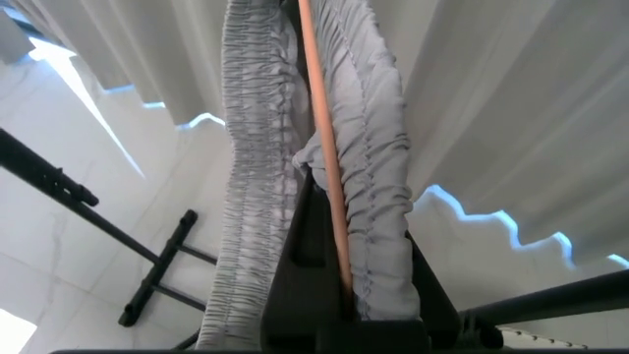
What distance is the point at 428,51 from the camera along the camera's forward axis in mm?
686

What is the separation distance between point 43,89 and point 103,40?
1.550ft

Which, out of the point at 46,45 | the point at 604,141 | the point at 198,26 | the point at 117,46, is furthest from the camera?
the point at 46,45

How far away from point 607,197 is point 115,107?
1765 mm

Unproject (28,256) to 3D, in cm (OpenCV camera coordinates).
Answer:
(-95.7, 27.0, 105.3)

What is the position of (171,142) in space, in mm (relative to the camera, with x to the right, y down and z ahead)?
(-577, -142, 1296)

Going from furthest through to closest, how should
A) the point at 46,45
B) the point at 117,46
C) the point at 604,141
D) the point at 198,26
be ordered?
the point at 46,45 → the point at 117,46 → the point at 198,26 → the point at 604,141

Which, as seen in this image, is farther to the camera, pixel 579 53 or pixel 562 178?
pixel 562 178

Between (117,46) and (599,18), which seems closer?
(599,18)

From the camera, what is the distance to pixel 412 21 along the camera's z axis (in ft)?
2.130

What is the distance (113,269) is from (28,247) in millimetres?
317

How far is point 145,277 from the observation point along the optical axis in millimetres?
1014

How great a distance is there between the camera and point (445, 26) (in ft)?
2.060

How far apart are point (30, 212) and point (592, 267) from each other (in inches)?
79.86

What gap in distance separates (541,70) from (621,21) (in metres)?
0.131

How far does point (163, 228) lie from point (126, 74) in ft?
2.242

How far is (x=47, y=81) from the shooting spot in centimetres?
142.4

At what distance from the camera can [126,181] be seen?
1.205 meters

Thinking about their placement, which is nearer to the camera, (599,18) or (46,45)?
(599,18)

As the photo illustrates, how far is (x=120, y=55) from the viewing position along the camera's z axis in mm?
1198

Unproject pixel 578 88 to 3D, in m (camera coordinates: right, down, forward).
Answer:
(0.533, -0.177, 0.621)

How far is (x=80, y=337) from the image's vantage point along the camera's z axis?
945mm

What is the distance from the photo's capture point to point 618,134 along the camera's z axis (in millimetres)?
665
